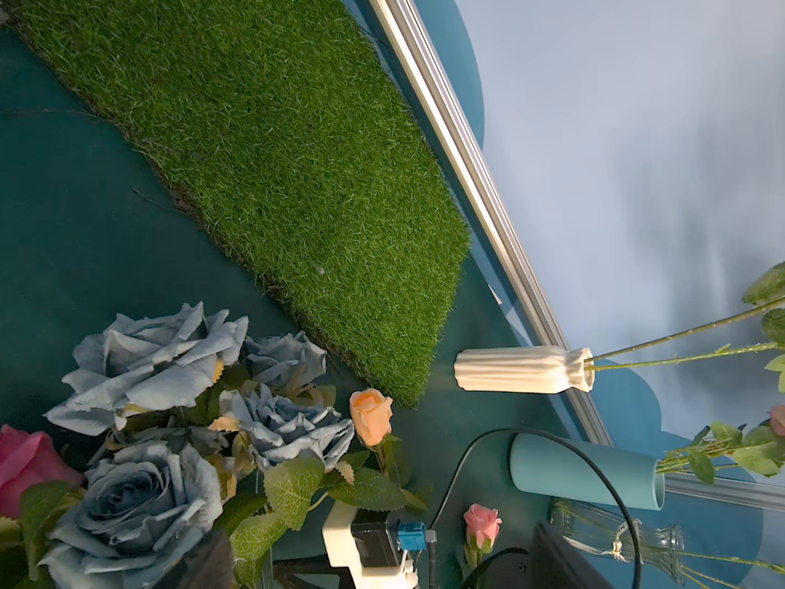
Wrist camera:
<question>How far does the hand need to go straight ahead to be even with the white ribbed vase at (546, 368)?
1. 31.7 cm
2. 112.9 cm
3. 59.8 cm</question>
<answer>1</answer>
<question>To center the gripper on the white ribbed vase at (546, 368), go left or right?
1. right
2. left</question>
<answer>1</answer>
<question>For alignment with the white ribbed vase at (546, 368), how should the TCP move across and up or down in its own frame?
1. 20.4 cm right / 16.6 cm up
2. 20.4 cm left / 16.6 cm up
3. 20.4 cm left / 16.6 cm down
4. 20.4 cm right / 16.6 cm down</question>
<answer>4</answer>
